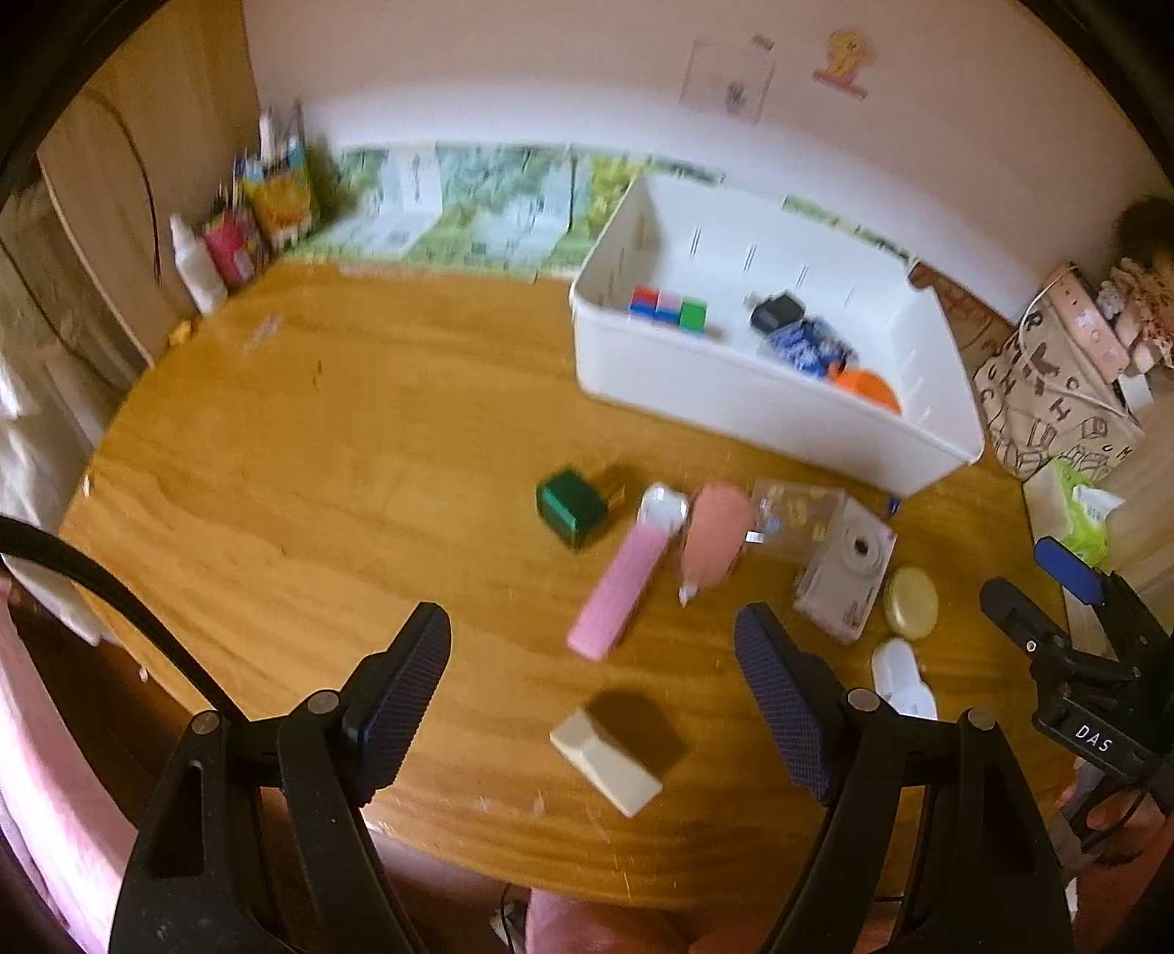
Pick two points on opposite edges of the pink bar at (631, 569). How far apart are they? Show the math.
Real size ≈ 10.6 cm
Opposite edges: (584, 656), (674, 490)
Apparent size = √((674 - 584)² + (656 - 490)²) = 189 px
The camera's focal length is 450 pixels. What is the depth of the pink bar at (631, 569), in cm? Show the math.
Distance = focal length · real size / apparent size = 450 · 10.6 / 189 = 25.2 cm
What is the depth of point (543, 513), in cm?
26.0
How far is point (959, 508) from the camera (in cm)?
31.0
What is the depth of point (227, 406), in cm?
30.1
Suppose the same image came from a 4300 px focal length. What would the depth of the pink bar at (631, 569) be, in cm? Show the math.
Distance = focal length · real size / apparent size = 4300 · 10.6 / 189 = 241.2 cm
